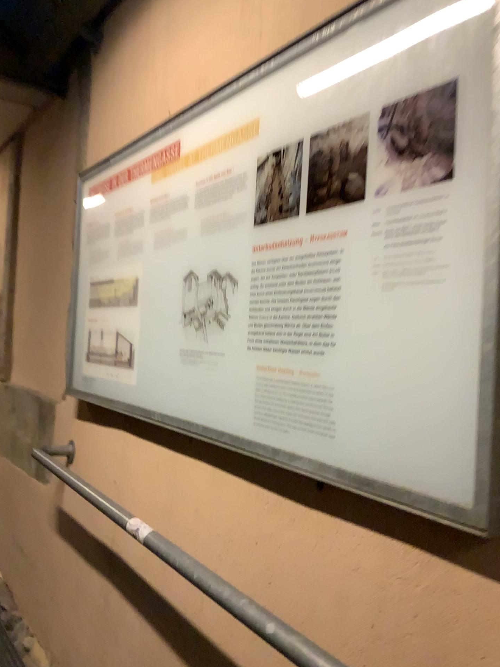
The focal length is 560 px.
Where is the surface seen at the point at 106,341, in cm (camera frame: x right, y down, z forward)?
(-53, 3, 203)

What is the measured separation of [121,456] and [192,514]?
1.68ft

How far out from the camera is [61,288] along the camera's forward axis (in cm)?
281

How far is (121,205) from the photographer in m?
2.01

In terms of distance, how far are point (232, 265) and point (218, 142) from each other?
0.35 m

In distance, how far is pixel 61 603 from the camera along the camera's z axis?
2295 mm

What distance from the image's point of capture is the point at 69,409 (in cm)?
252

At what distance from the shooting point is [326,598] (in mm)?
1035

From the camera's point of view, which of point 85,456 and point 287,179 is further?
point 85,456

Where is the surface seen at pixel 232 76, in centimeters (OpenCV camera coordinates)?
(-5, -71, 153)

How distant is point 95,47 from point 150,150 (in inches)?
36.9

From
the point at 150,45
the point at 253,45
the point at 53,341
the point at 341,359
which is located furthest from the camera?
the point at 53,341

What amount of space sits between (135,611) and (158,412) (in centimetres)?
61

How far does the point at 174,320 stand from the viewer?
5.25 feet

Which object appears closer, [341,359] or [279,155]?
[341,359]

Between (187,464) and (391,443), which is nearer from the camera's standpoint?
(391,443)

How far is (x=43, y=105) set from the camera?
300 cm

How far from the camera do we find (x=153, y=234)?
1771 mm

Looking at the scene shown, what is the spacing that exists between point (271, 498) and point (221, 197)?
0.74m

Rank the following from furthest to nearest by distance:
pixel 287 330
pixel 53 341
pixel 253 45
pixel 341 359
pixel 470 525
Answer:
pixel 53 341 → pixel 253 45 → pixel 287 330 → pixel 341 359 → pixel 470 525

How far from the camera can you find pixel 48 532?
257 centimetres

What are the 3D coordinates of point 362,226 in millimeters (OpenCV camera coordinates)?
(204, -194, 1001)

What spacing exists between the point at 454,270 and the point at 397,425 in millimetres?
267
